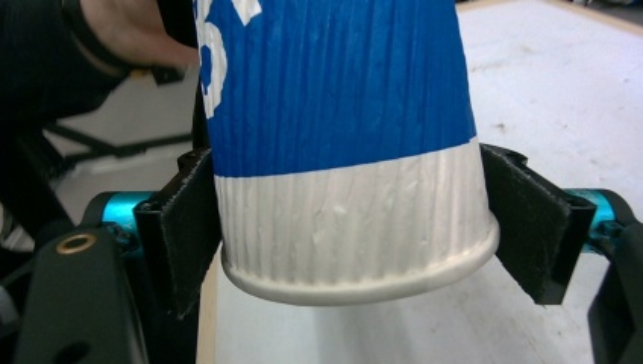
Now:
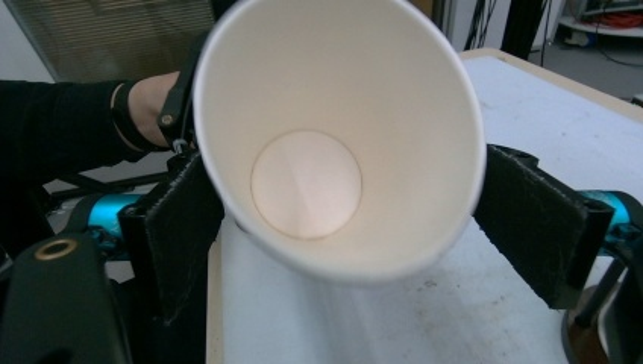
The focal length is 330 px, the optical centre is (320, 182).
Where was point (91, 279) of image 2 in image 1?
on the gripper
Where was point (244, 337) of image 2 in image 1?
[242, 301]
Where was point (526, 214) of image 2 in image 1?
on the gripper
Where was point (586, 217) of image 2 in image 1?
on the gripper
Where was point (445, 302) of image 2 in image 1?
[482, 269]
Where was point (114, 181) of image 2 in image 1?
[125, 144]
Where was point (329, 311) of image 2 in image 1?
hidden
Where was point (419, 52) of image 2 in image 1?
out of view
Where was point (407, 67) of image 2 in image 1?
out of view
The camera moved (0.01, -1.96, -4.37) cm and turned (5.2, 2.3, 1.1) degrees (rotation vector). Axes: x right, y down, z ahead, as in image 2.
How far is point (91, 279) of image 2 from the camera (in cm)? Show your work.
In image 1: it moves with the camera, so can't triangulate
Estimated depth ≈ 5.5 cm
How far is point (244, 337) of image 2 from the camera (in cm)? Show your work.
In image 1: (242, 301)
Lens distortion: small
Without the rotation = (242, 301) rotated by (-5.2, -2.3, -1.1) degrees = (227, 339)
Disparity in x = 227 - 244 = -17 px
Pixels from centre = 227 - 320 = -93 px
Depth = (focal length · move right - pixels from centre · move ahead) / disparity = (330 · 0.01 - (-93) · (-4.37)) / (-17) = (3.3 - 406.41) / (-17) = -403.11 / (-17) = 23.7 cm
